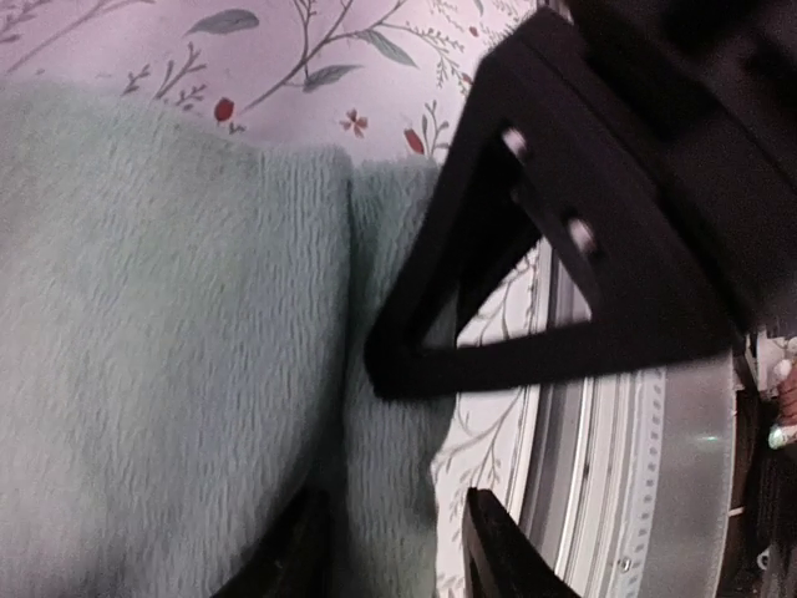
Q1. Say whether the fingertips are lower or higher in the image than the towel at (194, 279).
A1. lower

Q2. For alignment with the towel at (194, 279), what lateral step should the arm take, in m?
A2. left by 0.038 m

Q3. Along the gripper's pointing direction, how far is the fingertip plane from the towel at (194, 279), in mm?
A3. about 5 mm

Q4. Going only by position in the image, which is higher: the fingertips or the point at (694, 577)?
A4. the fingertips

